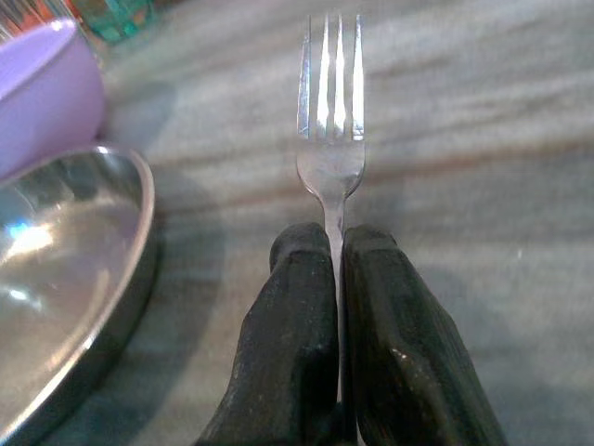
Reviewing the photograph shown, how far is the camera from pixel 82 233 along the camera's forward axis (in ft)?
0.597

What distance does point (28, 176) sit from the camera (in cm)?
18.8

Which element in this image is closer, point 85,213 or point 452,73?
point 452,73

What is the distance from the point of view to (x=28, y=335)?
0.156 metres

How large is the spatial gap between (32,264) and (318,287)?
0.177 metres

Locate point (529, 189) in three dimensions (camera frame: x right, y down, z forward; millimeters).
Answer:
(73, -9, 116)

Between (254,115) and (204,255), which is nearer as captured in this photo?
(204,255)

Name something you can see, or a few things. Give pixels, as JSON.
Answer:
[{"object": "silver fork", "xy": [331, 121]}]

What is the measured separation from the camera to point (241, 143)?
187 millimetres

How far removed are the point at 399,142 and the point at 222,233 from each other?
0.080m

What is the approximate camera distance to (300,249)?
0.267 feet

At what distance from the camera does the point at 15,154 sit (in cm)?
18.6

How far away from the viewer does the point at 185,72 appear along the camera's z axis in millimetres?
276

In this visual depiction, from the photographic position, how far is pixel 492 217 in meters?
0.115

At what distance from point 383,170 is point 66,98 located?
0.550 ft

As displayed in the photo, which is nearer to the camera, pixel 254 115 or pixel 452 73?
pixel 452 73

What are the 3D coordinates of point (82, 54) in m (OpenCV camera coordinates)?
(-0.116, -0.089, 0.201)

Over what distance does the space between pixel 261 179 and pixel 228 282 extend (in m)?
0.050
